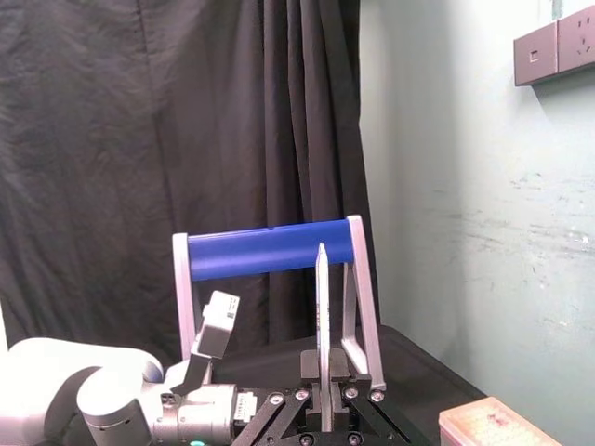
<question>In terms of distance from the camera, does the spot at (190, 175) exceed the spot at (303, 182)? Answer yes or no.</question>
<answer>yes</answer>
<question>How far would I have to move to get from the spot at (303, 182) to the spot at (238, 214) in a straight line?</question>
<answer>28.4 cm</answer>
<question>What distance is the spot at (238, 214) from the camera at?</question>
<answer>120.3 cm</answer>
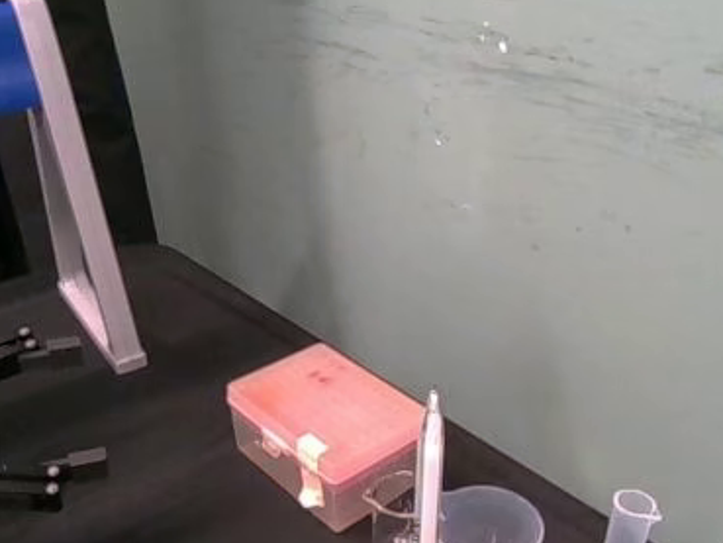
<question>In terms of distance from the camera, does the spot at (216, 189) exceed the spot at (582, 42)? Answer yes or no.</question>
<answer>yes</answer>
<question>How far would I have to move to get from the spot at (183, 4) to the spot at (543, 273) in a straight line?</question>
<answer>72.3 cm</answer>
<question>What distance is the spot at (498, 183) from the camera at?</question>
<answer>81.6 cm</answer>
